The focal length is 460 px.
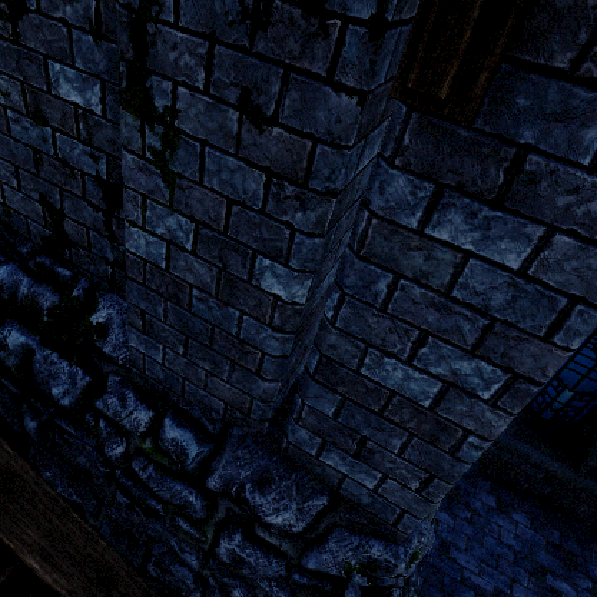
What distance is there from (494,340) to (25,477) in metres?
3.08

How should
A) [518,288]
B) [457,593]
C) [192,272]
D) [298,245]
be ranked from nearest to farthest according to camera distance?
[518,288]
[298,245]
[192,272]
[457,593]

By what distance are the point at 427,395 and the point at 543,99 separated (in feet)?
3.87

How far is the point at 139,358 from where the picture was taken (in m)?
2.79

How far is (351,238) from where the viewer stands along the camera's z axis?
1695mm

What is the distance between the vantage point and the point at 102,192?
8.36 ft

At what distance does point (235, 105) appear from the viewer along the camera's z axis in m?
1.55

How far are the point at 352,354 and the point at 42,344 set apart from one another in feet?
7.26

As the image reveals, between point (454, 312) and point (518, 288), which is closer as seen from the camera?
point (518, 288)

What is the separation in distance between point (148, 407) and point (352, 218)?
176cm

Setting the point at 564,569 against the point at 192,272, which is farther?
the point at 564,569

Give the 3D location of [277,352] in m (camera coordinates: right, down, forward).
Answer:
(-0.11, 0.25, 2.20)

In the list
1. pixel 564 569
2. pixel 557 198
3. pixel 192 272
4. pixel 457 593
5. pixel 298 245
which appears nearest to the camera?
pixel 557 198

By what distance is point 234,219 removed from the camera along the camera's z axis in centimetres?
185

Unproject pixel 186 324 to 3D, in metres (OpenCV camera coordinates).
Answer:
(-0.59, 0.13, 2.38)

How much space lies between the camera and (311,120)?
147 centimetres

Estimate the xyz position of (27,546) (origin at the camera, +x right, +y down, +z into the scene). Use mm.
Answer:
(-1717, 1556, 2959)

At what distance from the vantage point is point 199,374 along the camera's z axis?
2.58 meters

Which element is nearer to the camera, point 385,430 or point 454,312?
point 454,312

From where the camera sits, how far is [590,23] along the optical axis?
3.44ft

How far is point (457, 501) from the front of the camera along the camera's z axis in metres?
6.31

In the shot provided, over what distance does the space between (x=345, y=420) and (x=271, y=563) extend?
1217 millimetres

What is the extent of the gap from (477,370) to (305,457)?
1192mm
